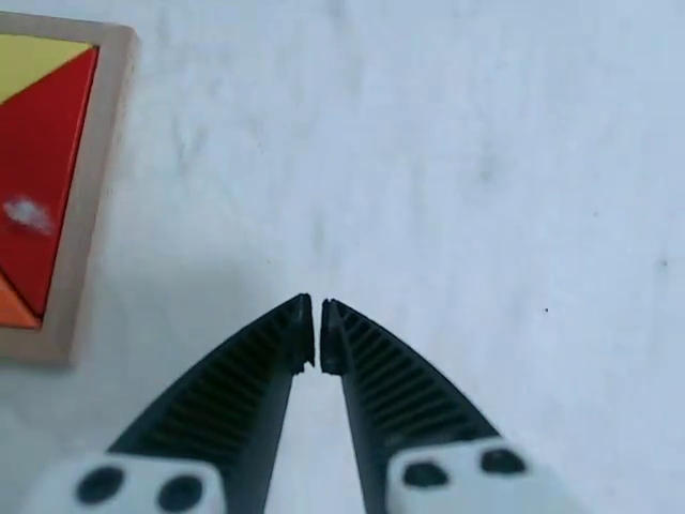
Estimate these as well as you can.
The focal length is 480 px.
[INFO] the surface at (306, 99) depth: 194 millimeters
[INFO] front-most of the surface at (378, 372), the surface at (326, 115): The surface at (378, 372)
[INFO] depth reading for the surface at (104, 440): 158 millimeters
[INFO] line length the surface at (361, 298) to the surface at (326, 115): 75 millimeters
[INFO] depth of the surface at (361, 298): 174 millimeters
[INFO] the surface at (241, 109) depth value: 191 millimeters
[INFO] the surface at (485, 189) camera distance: 187 millimeters
